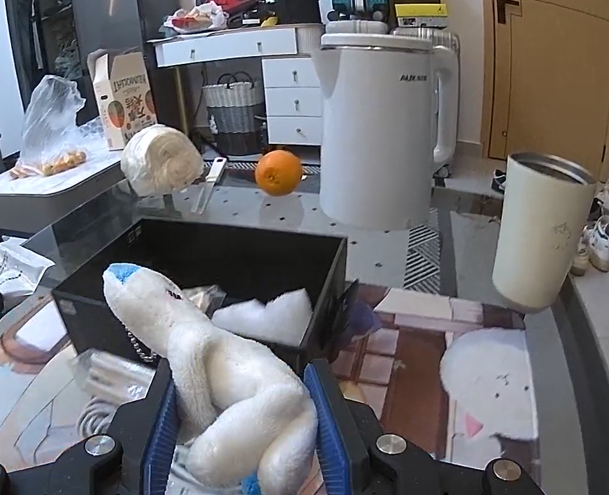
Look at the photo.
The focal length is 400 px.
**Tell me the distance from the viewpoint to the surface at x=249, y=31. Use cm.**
182.0 cm.

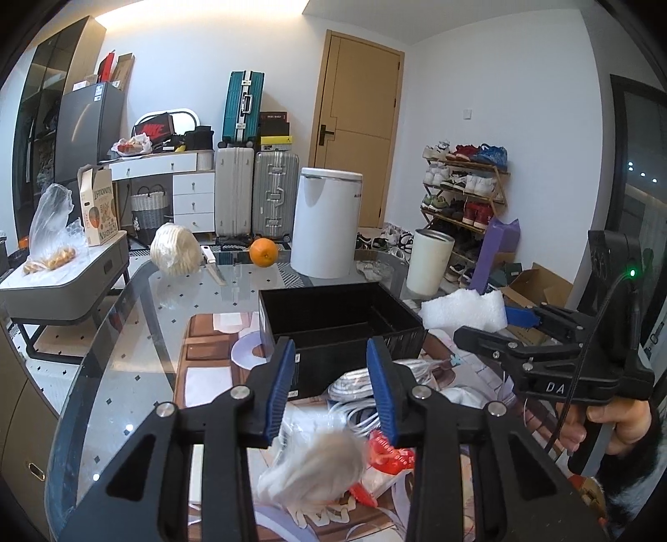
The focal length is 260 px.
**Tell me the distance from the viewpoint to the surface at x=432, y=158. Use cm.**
171.5 cm.

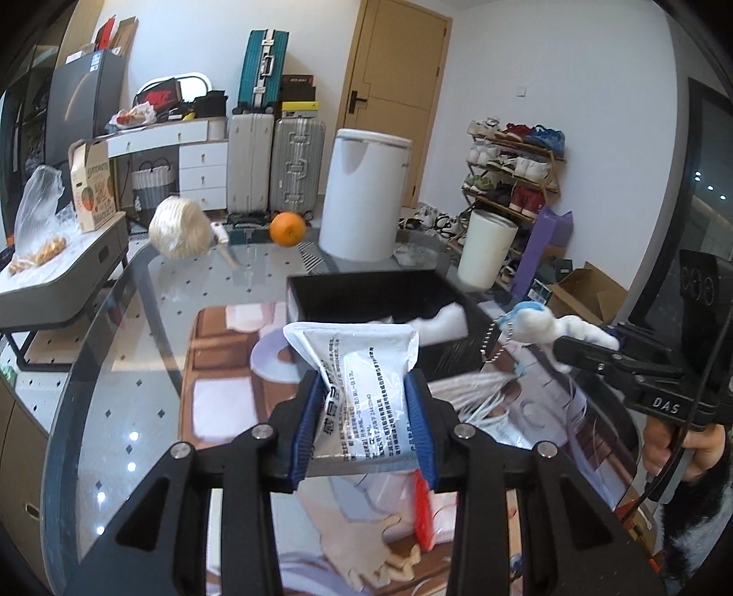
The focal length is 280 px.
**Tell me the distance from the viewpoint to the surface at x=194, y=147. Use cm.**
137.0 cm.

